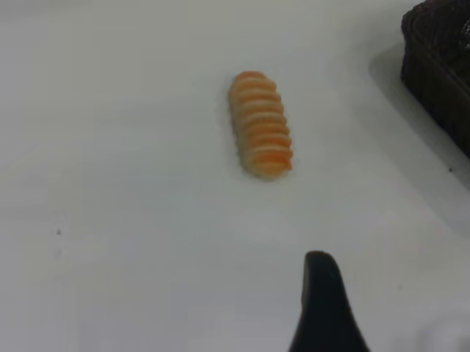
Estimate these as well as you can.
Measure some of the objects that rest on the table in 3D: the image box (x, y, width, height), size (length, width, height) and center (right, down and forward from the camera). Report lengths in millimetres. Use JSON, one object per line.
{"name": "orange ridged bread toy", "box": [229, 71, 63, 108], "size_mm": [141, 59, 39], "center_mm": [29, -61, 547]}

